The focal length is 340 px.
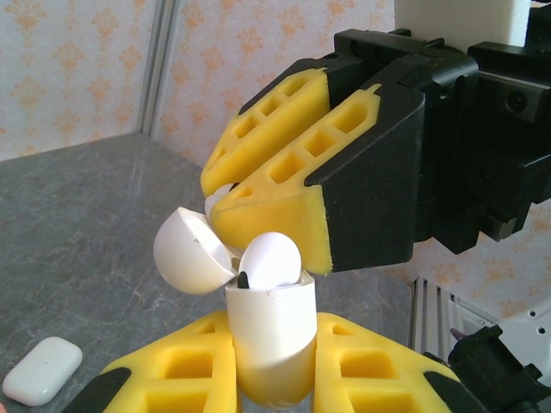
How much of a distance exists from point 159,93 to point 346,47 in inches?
29.51

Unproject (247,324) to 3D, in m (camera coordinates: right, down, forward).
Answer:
(-0.005, 0.025, 0.073)

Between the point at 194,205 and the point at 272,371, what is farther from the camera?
the point at 194,205

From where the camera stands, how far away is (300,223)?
0.315ft

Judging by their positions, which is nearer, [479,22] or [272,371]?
[272,371]

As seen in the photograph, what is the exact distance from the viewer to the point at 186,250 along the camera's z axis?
92 millimetres

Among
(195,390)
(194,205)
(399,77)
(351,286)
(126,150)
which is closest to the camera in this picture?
(195,390)

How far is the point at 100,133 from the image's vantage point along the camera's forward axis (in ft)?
2.44

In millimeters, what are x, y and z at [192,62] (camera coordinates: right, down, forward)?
(-175, -322, 748)

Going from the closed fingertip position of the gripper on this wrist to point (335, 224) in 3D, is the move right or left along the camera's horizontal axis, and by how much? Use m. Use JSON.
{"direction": "right", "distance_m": 0.017}

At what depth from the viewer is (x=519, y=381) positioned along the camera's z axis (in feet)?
1.08

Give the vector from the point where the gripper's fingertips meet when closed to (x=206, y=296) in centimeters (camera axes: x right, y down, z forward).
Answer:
(-9.1, 8.9, 37.5)

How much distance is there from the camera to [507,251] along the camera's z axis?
625mm

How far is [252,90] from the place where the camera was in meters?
0.72

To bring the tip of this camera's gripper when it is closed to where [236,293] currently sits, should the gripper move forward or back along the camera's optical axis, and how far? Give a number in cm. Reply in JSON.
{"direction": "back", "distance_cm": 1.9}

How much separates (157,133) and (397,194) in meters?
0.84

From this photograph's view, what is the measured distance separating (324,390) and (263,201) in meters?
0.05

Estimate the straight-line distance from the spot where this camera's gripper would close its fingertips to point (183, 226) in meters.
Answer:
0.04

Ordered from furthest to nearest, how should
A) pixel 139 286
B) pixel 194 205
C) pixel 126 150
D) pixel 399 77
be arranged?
pixel 126 150
pixel 194 205
pixel 139 286
pixel 399 77

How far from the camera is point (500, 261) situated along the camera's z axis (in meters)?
0.64

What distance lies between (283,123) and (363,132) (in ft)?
0.14

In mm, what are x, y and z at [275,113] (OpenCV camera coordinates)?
(1, -35, 126)

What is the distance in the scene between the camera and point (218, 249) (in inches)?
3.68

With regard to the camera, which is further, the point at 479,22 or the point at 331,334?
the point at 479,22

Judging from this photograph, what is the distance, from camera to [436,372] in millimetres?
67

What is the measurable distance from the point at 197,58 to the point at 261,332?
0.77 metres

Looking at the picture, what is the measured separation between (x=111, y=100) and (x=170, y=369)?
30.57 inches
